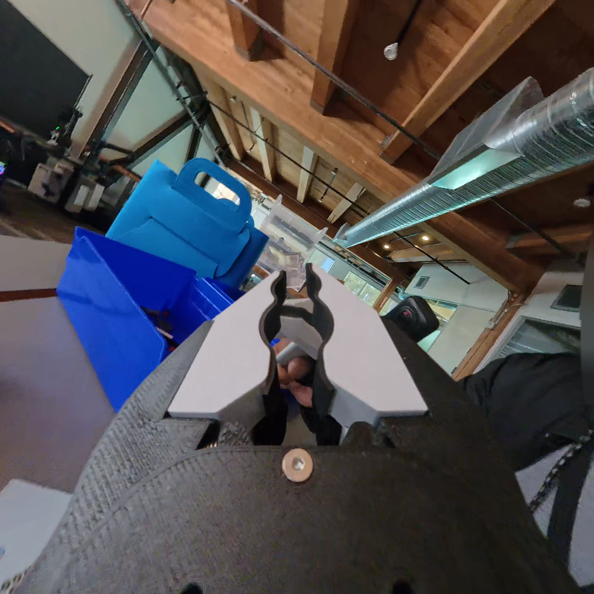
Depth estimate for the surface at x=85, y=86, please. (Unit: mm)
3413 millimetres
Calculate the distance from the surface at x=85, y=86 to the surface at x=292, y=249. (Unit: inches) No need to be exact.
163 inches
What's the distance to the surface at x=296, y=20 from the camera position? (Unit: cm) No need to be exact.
284 centimetres
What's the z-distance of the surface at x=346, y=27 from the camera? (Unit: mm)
2367 millimetres
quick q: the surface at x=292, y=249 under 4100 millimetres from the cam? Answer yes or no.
Yes
